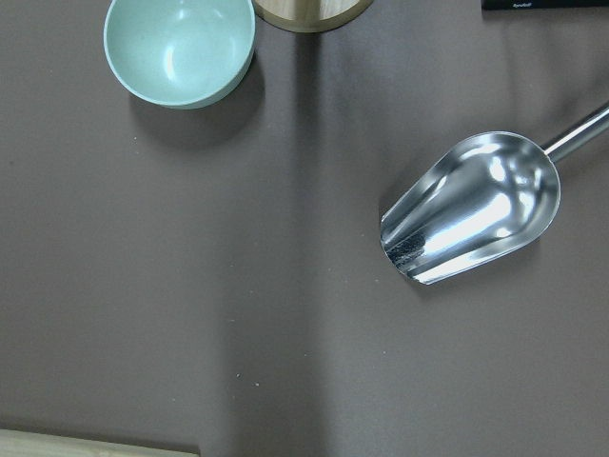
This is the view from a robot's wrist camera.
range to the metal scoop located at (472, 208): 0.37m
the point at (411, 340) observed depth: 0.39m
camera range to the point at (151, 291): 0.42m
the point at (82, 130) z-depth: 0.44m
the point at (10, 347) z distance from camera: 0.43m
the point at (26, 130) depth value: 0.44m
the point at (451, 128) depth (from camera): 0.40m
